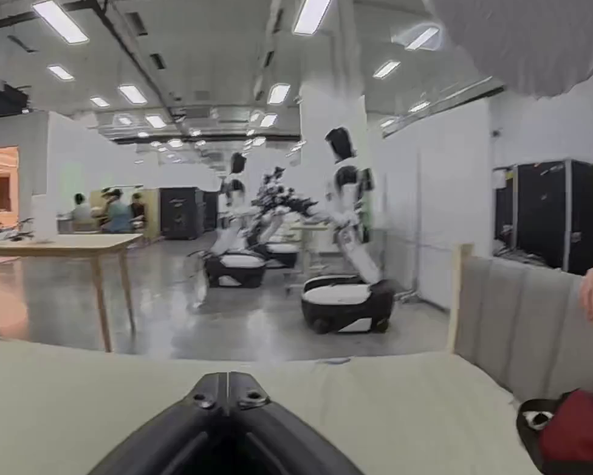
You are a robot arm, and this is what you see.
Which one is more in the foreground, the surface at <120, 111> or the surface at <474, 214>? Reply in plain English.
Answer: Of the surface at <120, 111> and the surface at <474, 214>, the camera is closer to the surface at <474, 214>.
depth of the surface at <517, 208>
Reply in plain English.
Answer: The camera's distance to the surface at <517, 208> comes out to 3.83 m.
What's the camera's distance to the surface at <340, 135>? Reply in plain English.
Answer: The surface at <340, 135> is at a depth of 2.60 m.
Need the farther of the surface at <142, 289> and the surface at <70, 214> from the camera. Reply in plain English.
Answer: Of the two, the surface at <142, 289> and the surface at <70, 214>, the farther is the surface at <70, 214>.
